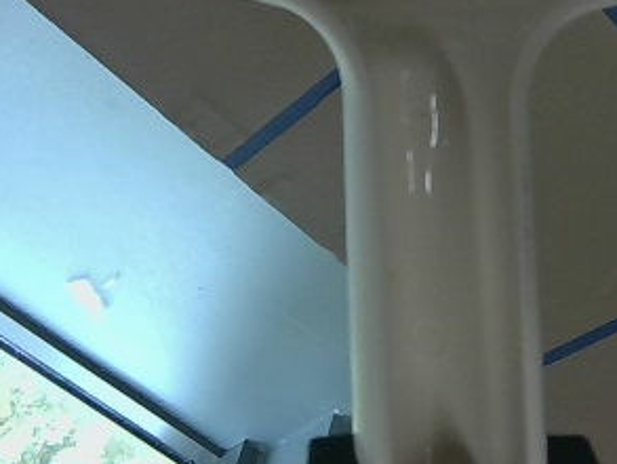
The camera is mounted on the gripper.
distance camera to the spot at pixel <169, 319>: 74in
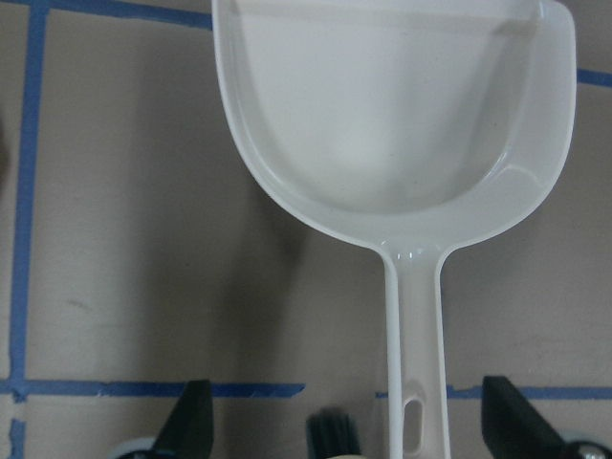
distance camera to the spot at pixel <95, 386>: 11in
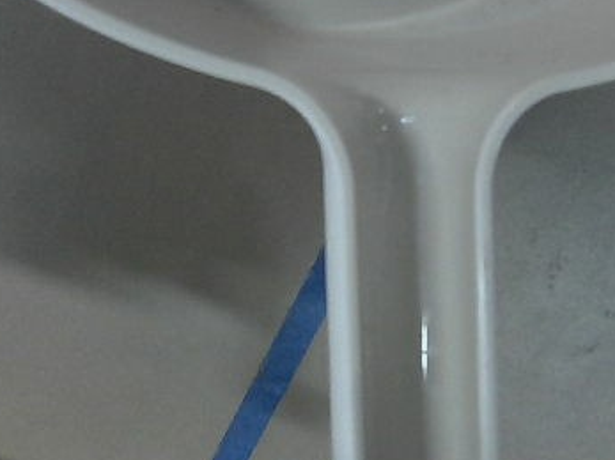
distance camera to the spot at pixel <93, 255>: 9in
